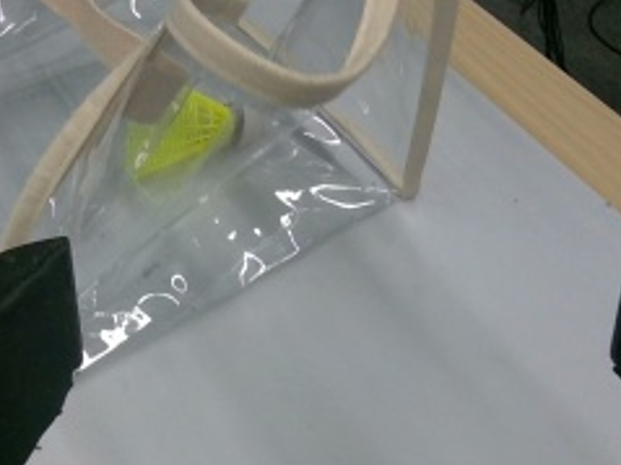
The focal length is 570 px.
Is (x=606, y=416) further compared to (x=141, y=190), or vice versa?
(x=141, y=190)

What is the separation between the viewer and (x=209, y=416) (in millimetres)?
269

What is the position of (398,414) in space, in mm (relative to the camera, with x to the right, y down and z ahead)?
(43, 89, 278)

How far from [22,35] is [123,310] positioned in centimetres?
17.7

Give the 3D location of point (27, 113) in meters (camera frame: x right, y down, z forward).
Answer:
(-0.181, -0.076, 0.355)

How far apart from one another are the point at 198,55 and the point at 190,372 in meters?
0.180

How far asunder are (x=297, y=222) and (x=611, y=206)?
19.9 cm

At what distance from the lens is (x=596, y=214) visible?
352 mm

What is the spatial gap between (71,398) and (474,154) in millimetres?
276

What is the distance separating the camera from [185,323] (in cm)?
29.3

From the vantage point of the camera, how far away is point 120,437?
0.853ft

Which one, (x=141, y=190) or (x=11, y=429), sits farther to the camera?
(x=141, y=190)

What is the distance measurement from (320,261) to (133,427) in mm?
129

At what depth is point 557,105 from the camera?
0.432 meters

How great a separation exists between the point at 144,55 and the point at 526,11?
1532mm

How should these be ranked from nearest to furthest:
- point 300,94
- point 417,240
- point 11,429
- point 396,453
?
point 11,429, point 300,94, point 396,453, point 417,240

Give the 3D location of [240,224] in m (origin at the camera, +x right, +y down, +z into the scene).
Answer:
(-0.041, -0.005, 0.327)

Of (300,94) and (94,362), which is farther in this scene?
(94,362)

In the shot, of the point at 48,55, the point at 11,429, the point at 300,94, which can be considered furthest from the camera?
the point at 48,55

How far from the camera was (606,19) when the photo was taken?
1.501 meters

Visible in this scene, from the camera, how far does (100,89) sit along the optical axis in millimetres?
207

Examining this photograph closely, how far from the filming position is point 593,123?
0.426 meters

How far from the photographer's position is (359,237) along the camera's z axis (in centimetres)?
32.9
